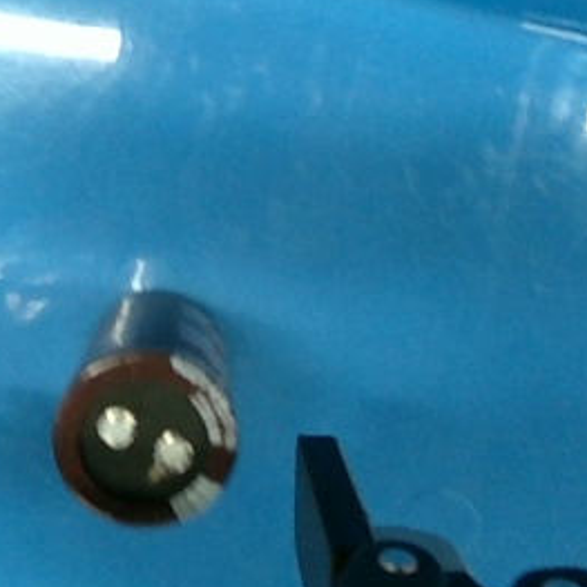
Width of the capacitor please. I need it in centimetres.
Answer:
3.0
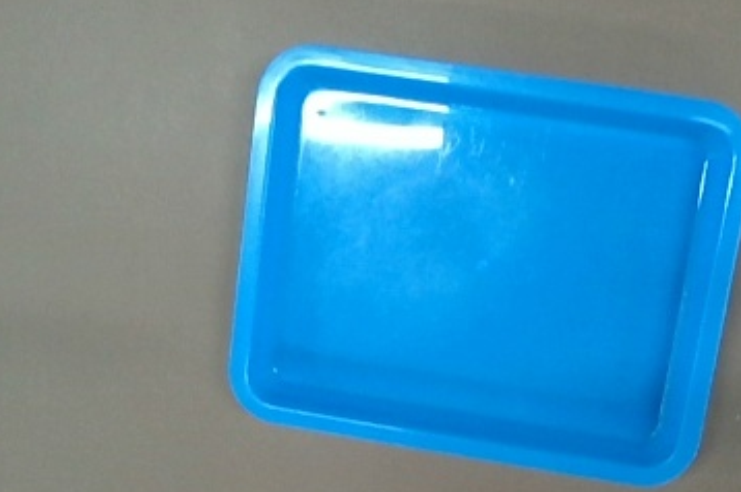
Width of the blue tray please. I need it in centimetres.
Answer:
33.2
